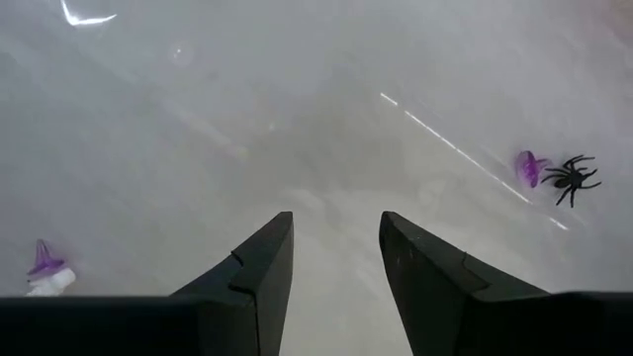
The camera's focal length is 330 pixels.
Input: If I slice the image with a vertical cut through the gripper, which piece, left or right, would not contain the black spider?
Output: Left.
Input: Is the black spider closer to the left or right edge of the photo?
Output: Right.
Input: If the goal is to get the purple trinket nearer the photo's vertical midline, should I tap its right or left side?
Output: Right.
Input: Which direction, right or left, would a camera pan that heads away from the purple trinket?
Output: Left.
